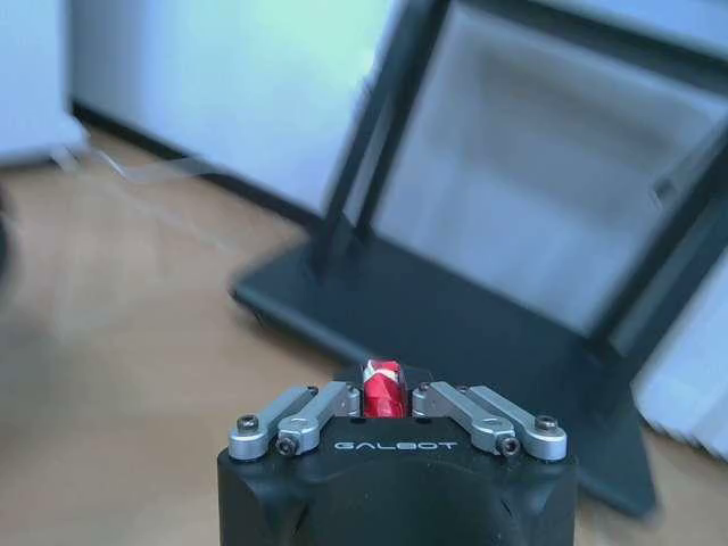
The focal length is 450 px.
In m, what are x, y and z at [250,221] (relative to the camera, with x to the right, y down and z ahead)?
(-0.272, -0.144, 1.123)

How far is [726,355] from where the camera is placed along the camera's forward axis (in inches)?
30.39

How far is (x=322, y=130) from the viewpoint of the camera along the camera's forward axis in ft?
3.432

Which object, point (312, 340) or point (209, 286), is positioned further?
point (209, 286)

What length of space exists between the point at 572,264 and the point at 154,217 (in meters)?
0.934

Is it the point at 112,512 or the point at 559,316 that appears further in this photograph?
the point at 559,316

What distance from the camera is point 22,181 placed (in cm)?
96.3

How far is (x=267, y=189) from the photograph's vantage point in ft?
3.818

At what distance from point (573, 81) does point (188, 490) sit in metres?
0.923

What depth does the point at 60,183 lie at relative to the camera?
1.009 metres

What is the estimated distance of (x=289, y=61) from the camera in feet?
3.316

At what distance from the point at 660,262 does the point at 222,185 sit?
3.330ft

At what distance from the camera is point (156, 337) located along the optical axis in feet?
2.300

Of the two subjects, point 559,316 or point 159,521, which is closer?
point 159,521

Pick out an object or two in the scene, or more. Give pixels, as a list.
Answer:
- red-and-white scrap (382, 387)

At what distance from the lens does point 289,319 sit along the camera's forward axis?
2.316 ft

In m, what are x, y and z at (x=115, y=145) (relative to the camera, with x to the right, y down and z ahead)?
(-0.689, -0.379, 1.252)

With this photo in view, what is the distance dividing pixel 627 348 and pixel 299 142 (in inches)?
31.98
